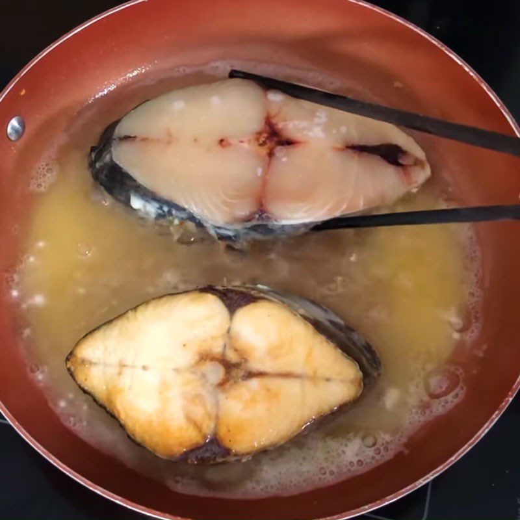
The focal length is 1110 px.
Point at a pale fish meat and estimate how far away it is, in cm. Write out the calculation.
Location: (253, 160)
Opposite edges: (92, 155), (428, 168)
Size in the image = √((428 - 92)² + (168 - 155)²) = 336 px
True size ≈ 14.5 cm
Depth = focal length × true size / size in the image = 1110 × 14.5 / 336 = 47.9 cm
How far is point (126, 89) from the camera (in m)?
0.527
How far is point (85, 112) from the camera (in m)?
0.523
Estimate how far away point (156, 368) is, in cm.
44.1
